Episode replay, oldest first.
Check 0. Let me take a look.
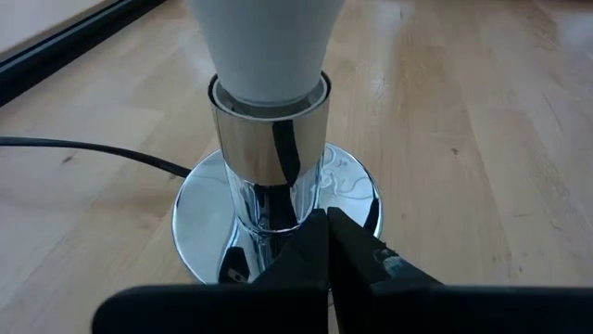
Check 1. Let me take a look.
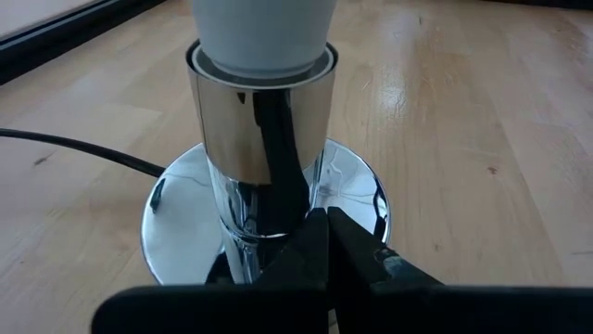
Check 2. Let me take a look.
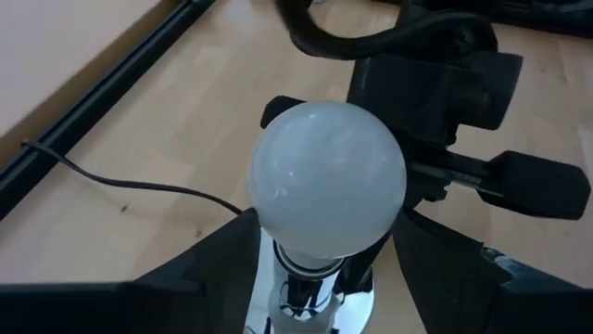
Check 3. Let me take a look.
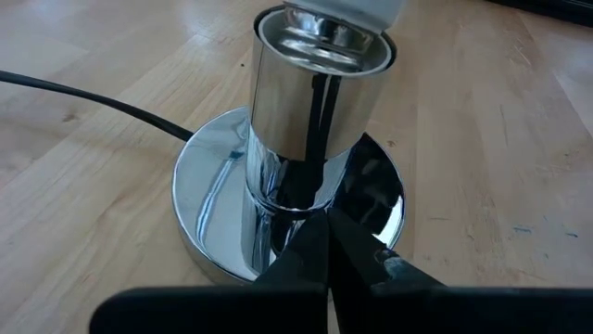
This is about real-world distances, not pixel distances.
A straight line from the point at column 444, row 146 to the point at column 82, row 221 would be 204 millimetres long.
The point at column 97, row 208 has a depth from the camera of 142 millimetres.
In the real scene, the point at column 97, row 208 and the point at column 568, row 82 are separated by 363 millimetres, point to point.
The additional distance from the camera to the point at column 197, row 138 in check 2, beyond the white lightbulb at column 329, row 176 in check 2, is 178 millimetres.
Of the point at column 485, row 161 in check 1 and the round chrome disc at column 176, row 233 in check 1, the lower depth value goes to the round chrome disc at column 176, row 233 in check 1.
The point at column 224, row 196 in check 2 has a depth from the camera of 242 millimetres.
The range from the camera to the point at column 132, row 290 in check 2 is 37 millimetres.
